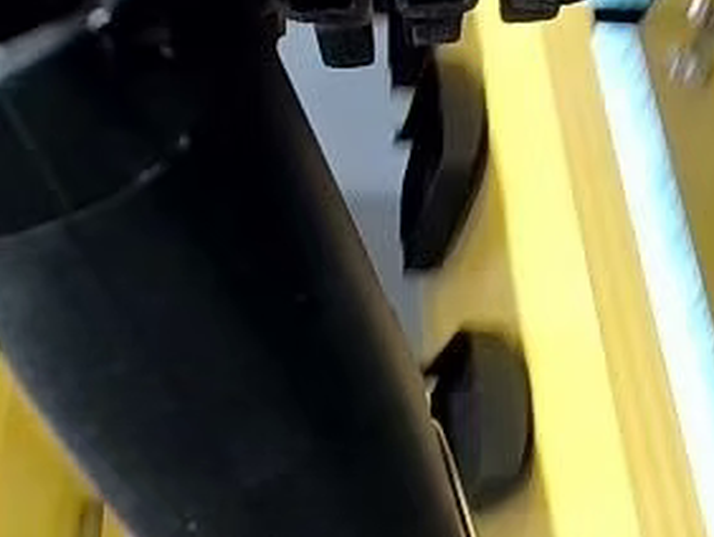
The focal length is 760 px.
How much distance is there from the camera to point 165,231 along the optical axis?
5.7 centimetres

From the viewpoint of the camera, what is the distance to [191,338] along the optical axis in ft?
0.203

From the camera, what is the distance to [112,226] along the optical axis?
0.182 ft

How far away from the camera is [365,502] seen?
0.075 m

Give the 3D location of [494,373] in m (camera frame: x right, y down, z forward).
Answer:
(0.102, 0.077, 0.567)

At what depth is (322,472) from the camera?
7.1cm

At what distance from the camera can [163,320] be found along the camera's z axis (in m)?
0.061

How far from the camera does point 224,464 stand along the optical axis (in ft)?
0.226

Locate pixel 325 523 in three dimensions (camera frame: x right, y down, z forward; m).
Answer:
(-0.003, 0.024, 0.074)

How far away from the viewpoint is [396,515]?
0.077 meters

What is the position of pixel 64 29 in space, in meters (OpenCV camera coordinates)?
(-0.020, -0.016, 0.051)

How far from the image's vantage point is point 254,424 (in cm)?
6.7
